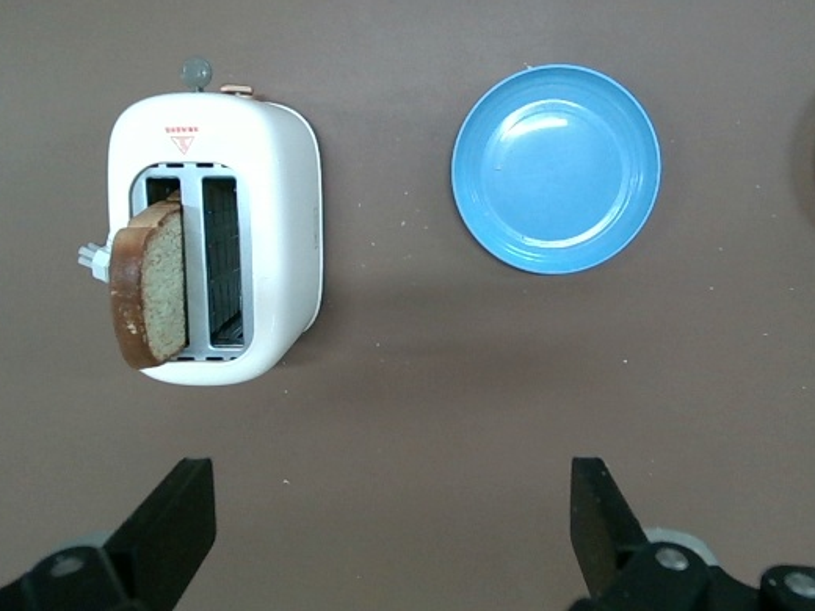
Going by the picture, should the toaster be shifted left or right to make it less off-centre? right
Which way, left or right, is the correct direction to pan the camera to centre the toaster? left
